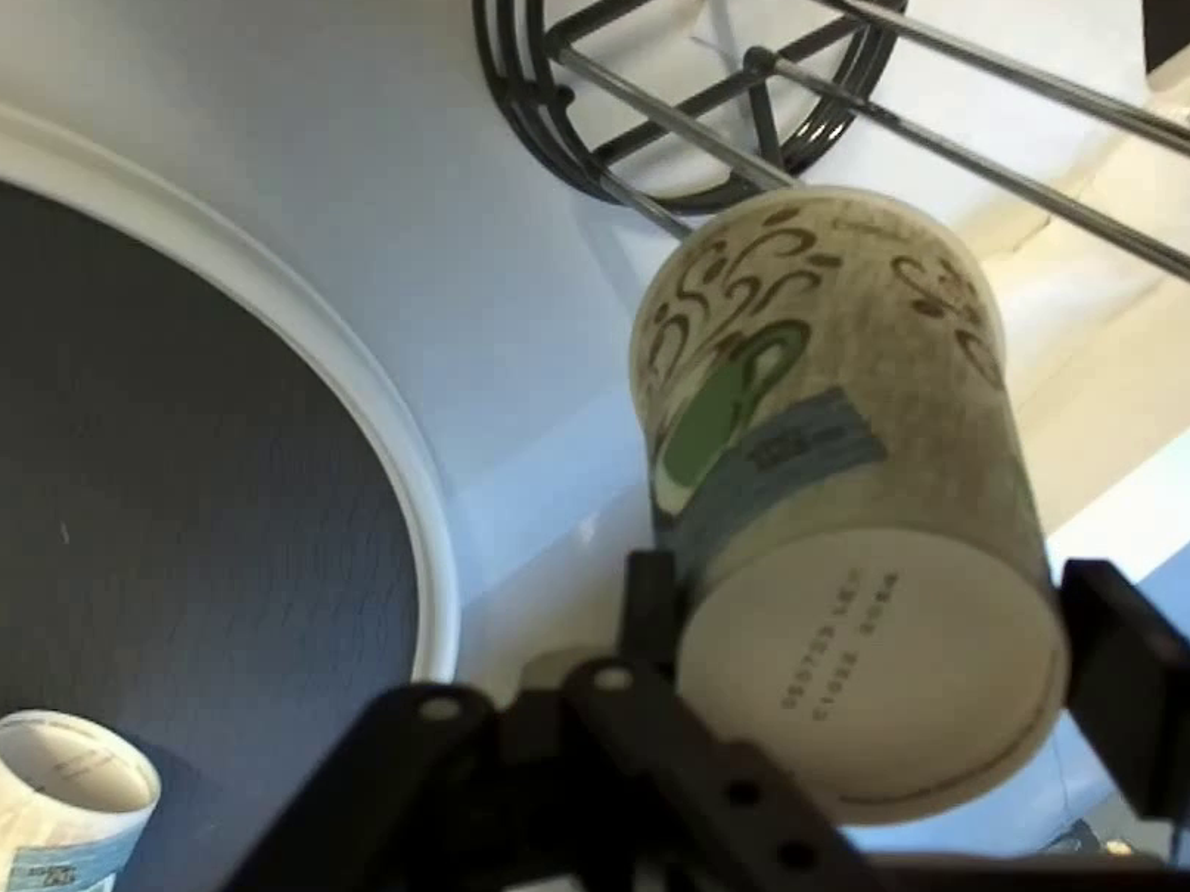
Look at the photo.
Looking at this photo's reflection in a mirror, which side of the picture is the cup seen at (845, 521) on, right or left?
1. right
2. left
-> 2.
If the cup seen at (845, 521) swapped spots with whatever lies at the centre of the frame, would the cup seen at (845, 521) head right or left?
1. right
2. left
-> 2.
